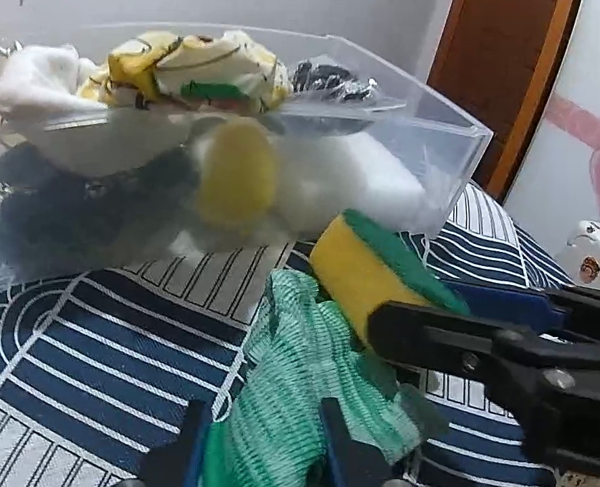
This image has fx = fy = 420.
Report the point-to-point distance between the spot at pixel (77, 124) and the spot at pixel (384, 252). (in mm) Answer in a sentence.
Between the spot at pixel (77, 124) and the spot at pixel (384, 252), the distance is 113 millimetres.

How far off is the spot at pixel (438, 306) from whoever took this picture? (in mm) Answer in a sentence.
The spot at pixel (438, 306) is at a depth of 130 millimetres.

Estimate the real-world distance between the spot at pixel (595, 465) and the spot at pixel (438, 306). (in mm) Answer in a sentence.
The distance separating the spot at pixel (595, 465) and the spot at pixel (438, 306) is roughly 75 millimetres.

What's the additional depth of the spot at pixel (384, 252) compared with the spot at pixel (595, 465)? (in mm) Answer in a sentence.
The distance from the camera to the spot at pixel (384, 252) exceeds that to the spot at pixel (595, 465) by 90 millimetres.

